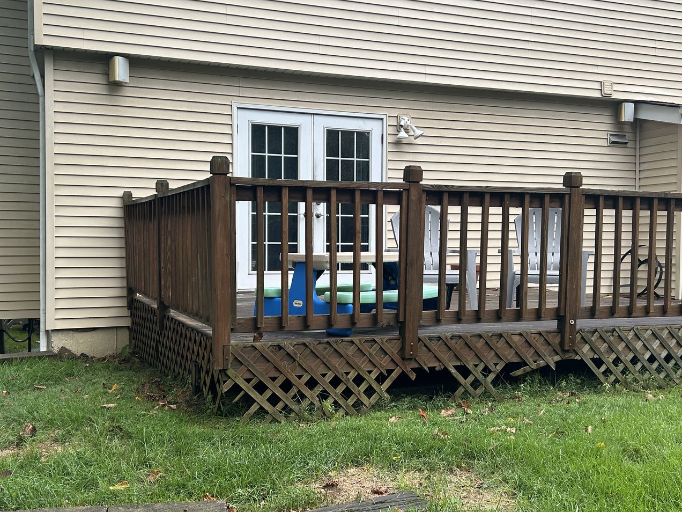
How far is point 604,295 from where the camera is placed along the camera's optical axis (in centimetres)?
856

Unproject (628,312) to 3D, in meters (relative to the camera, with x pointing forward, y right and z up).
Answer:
(5.33, 2.21, -0.43)

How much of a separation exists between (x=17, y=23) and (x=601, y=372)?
6.89m

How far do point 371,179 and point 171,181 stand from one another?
215 centimetres

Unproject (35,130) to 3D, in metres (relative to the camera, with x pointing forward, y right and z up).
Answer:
(7.70, -3.33, 1.37)

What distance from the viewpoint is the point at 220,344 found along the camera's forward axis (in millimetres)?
4124

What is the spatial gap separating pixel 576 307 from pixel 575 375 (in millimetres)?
751

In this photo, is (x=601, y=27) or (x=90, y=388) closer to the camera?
(x=90, y=388)

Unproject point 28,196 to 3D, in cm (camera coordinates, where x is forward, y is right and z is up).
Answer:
(764, -339, 65)

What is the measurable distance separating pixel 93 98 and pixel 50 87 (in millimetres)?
379

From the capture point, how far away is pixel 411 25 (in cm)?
771

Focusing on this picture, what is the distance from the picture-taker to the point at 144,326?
626 centimetres

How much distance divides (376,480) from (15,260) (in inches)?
229

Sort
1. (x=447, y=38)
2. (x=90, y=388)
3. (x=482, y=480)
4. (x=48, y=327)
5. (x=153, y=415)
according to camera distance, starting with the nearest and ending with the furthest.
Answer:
(x=482, y=480) → (x=153, y=415) → (x=90, y=388) → (x=48, y=327) → (x=447, y=38)

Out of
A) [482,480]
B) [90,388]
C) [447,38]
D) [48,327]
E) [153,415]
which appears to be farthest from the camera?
[447,38]

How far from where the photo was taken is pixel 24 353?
6358mm

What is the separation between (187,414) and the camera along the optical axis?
14.6 feet

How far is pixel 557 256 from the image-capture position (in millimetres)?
5551

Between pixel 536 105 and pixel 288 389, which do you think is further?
pixel 536 105

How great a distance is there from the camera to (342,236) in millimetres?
7737

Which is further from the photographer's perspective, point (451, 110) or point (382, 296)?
point (451, 110)

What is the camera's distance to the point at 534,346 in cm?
505

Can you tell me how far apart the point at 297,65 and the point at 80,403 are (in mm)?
4176
